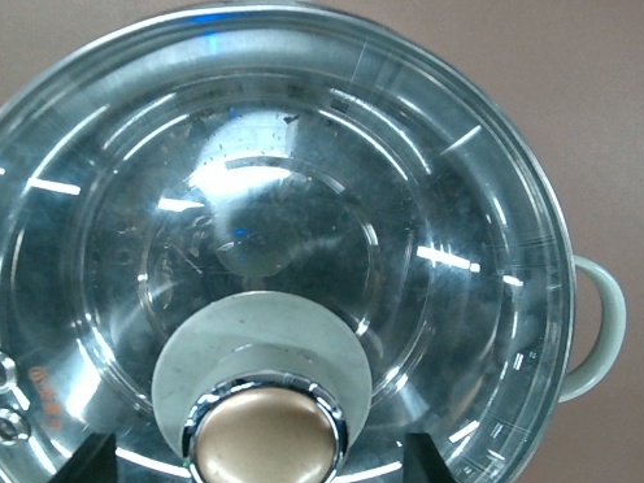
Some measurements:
Q1. the camera and the spot at (44, 149) more than 8 centimeters apart? Write 1 for yes and 0 for no.
A1. 1

Q2. Give the depth of the spot at (294, 111) relative to the camera. Measure in cm.
A2. 17.4 centimeters

Q3. distance camera the spot at (525, 313)
Measure in cm.
A3. 19.0 centimeters

